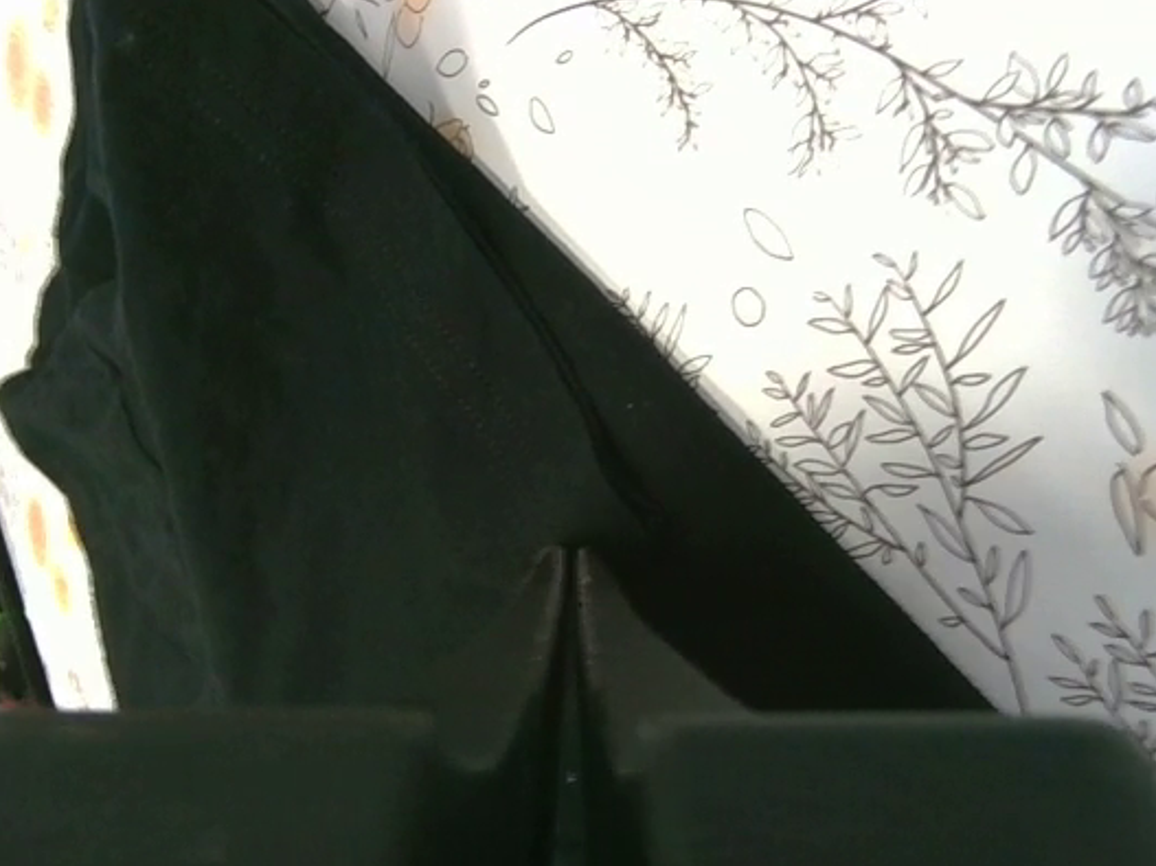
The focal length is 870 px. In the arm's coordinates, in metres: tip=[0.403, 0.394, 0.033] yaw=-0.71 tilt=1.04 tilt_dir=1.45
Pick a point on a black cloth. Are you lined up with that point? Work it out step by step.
Black cloth: at (325, 391)
Where the gripper would land if lowered vertically: (616, 556)
Gap right in the image ≈ -0.075 m
Gap up in the image ≈ 0.030 m
Image right, in the arm's axes = (cos(yaw), sin(yaw)) = (cos(-0.71), sin(-0.71)) = (0.758, -0.652)
Image up, in the arm's axes = (-sin(yaw), cos(yaw)) = (0.652, 0.758)
Move = gap right × image right + gap up × image up = -0.075 × (0.758, -0.652) + 0.030 × (0.652, 0.758) = (-0.037, 0.072) m
Goal = tip + move = (0.403, 0.394) + (-0.037, 0.072) = (0.366, 0.466) m
Distance to move = √((-0.037)² + 0.072²) = 0.081 m
Lined up (within 0.02 m)? 0.081 ≥ 0.02, so no
